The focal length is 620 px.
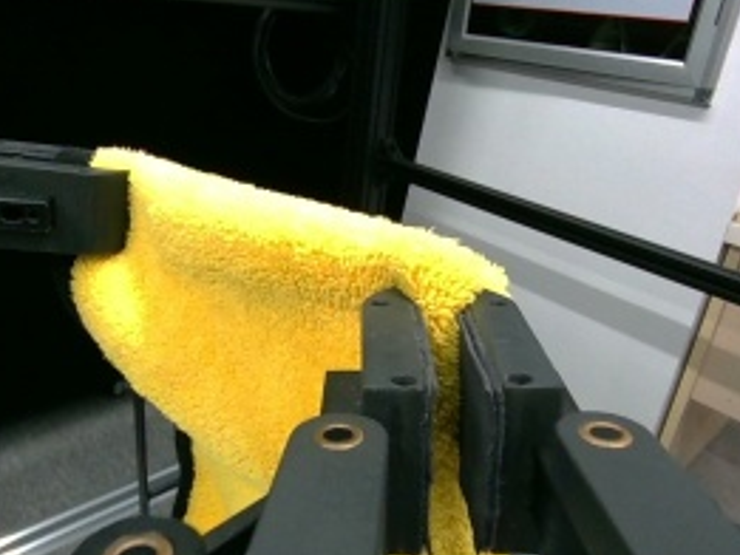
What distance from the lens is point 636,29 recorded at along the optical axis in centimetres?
118.7

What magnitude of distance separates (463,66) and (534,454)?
153.4cm

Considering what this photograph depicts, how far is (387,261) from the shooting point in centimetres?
11.3

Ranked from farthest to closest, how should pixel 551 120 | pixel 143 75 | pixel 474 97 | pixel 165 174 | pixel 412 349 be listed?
pixel 474 97, pixel 551 120, pixel 143 75, pixel 165 174, pixel 412 349

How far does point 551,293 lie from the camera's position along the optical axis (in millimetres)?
1471

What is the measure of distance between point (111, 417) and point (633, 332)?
1.318 meters

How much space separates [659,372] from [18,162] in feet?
4.518

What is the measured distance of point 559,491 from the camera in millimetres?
67

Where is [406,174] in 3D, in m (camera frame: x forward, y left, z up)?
(1.357, -0.082, 0.226)

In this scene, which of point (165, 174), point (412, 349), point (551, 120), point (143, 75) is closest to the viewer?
point (412, 349)

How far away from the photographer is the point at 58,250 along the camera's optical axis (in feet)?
0.557

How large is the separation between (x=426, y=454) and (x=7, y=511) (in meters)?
1.535

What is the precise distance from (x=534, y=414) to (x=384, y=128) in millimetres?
1368

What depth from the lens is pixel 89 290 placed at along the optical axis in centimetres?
17.7

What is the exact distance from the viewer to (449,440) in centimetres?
9.7

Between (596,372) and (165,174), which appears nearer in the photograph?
(165,174)

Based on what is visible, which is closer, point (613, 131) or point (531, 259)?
point (613, 131)

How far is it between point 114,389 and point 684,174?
57.20 inches

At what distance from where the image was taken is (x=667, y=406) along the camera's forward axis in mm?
1328

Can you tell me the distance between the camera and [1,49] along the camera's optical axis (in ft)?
3.375

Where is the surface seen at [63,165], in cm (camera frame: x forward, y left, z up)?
(16.8, 8.2, 3.0)

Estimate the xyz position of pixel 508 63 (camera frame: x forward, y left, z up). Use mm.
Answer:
(1411, -317, 487)
